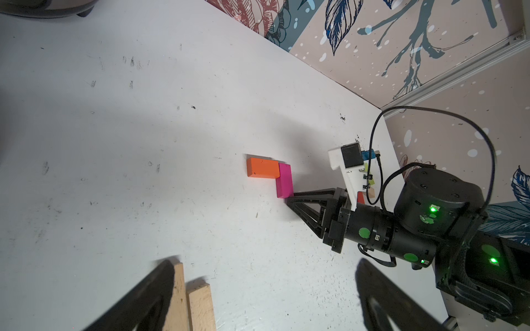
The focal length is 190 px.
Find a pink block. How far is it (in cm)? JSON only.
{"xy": [284, 181], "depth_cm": 33.9}
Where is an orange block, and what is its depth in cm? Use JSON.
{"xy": [262, 168], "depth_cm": 32.0}
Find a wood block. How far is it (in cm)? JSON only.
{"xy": [201, 305], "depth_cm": 21.2}
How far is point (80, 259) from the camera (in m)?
0.179
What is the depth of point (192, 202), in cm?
25.3
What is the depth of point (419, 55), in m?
0.620
